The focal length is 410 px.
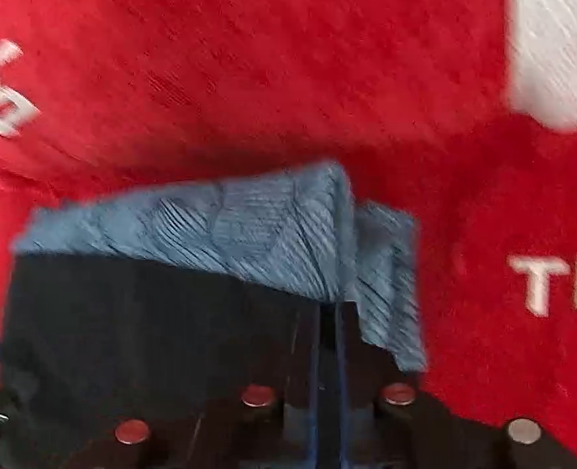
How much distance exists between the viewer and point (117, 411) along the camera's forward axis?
18.2cm

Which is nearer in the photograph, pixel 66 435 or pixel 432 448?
pixel 432 448

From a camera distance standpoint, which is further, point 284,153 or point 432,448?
point 284,153

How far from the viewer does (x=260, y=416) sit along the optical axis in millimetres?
79

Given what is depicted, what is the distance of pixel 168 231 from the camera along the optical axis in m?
0.176

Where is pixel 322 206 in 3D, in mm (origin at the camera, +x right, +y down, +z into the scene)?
(12, -10, 142)

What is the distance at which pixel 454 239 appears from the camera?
0.182m

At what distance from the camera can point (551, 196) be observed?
6.40 inches

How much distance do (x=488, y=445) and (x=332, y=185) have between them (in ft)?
0.333

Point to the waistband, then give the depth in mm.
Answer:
(235, 226), 160 mm

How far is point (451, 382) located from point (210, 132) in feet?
0.534

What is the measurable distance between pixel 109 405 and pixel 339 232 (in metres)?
0.150

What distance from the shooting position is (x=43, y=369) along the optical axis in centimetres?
19.9

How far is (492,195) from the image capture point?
0.175 m

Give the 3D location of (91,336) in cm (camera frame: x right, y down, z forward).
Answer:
(-10.6, 5.5, 19.5)

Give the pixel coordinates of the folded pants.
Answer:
[123, 325]

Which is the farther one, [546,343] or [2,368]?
[2,368]

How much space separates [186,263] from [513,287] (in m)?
0.151

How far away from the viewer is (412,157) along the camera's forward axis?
0.177 m
